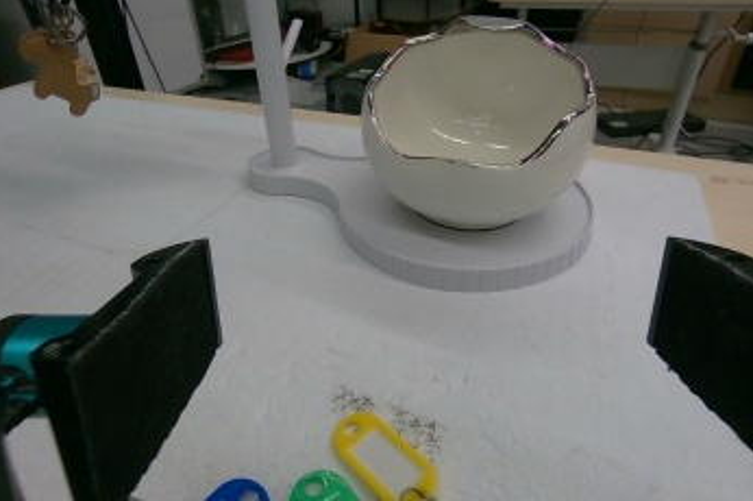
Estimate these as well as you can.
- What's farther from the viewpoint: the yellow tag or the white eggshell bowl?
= white eggshell bowl
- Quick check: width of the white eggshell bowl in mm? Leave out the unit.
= 125
